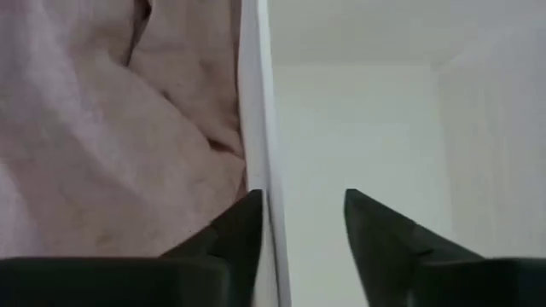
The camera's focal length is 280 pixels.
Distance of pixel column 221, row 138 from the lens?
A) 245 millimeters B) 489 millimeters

A

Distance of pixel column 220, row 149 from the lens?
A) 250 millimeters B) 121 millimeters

A

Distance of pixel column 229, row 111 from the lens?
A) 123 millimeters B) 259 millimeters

B

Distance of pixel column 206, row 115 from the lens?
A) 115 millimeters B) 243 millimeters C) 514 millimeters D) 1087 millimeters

B

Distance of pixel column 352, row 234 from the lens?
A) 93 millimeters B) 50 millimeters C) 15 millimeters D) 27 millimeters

A

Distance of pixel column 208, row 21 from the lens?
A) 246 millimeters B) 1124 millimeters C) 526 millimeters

A

